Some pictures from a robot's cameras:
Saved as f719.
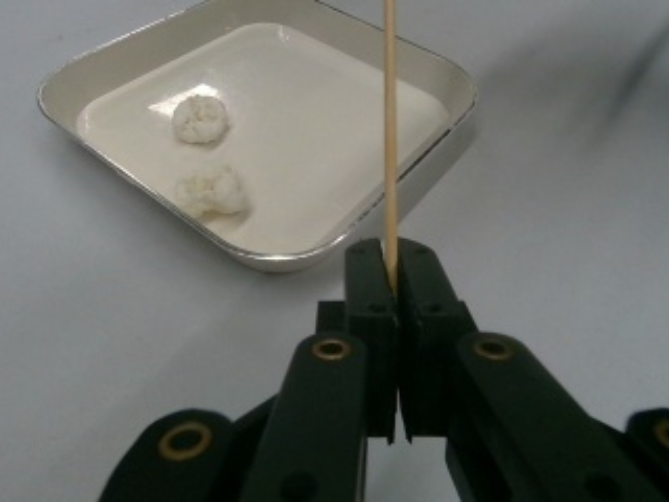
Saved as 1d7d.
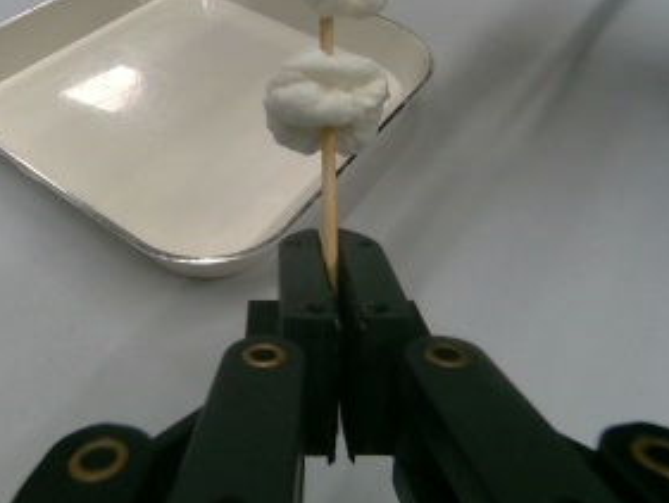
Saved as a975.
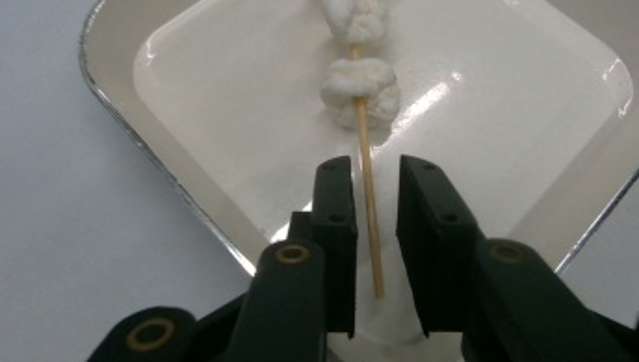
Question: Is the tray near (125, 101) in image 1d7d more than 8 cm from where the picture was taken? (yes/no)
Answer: yes

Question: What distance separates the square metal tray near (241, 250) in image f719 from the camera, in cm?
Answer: 14.5 cm

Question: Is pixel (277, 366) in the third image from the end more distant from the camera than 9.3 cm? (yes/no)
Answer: yes

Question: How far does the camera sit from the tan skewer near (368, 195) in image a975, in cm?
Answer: 11.5 cm

